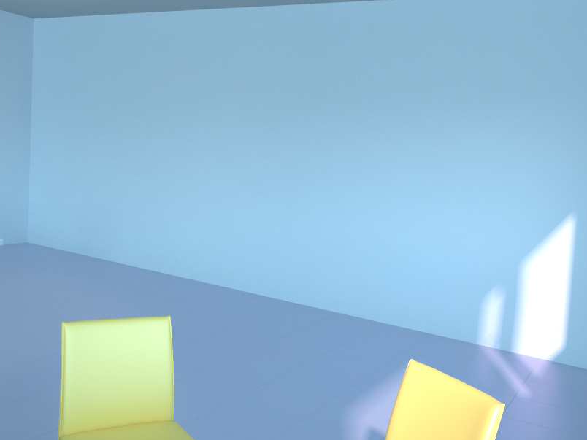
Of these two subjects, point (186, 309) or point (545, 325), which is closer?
point (545, 325)

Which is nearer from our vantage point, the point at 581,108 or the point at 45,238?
the point at 581,108

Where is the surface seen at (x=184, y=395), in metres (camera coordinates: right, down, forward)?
(-0.55, 0.89, 3.25)

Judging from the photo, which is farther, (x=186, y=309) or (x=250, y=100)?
(x=250, y=100)

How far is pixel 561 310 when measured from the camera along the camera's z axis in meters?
4.35

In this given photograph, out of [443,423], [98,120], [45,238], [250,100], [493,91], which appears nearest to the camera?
[443,423]

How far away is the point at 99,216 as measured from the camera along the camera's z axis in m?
6.71

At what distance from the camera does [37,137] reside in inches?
283

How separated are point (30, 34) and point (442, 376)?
6.76m

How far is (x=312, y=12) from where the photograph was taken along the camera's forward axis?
5.45m

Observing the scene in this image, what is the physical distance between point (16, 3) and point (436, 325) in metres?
5.01

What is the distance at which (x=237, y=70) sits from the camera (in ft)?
18.9

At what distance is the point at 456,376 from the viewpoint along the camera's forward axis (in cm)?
389

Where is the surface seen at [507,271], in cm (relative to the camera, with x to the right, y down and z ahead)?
(149, 36, 453)

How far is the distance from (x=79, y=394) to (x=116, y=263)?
4789mm

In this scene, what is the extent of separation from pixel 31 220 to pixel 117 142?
5.48ft

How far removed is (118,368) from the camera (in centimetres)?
201

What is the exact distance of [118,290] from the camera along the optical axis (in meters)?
5.41

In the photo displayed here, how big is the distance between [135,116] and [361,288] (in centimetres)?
290

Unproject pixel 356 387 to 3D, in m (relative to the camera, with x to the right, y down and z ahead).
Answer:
(0.35, 0.93, 3.57)

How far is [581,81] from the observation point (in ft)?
14.5

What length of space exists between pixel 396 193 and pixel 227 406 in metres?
2.39

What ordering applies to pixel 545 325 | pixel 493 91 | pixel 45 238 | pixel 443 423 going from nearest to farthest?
pixel 443 423 → pixel 545 325 → pixel 493 91 → pixel 45 238
